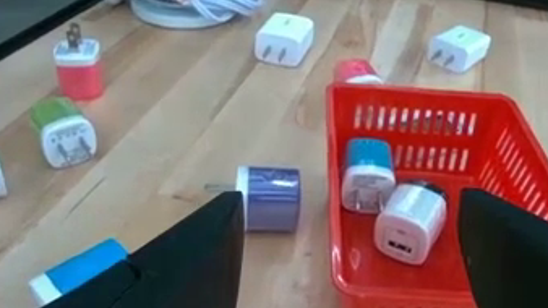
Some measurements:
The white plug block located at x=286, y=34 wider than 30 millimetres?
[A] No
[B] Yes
B
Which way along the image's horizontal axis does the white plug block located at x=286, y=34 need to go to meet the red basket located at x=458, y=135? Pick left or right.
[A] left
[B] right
B
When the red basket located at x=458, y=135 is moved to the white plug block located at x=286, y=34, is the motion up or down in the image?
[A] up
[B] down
A
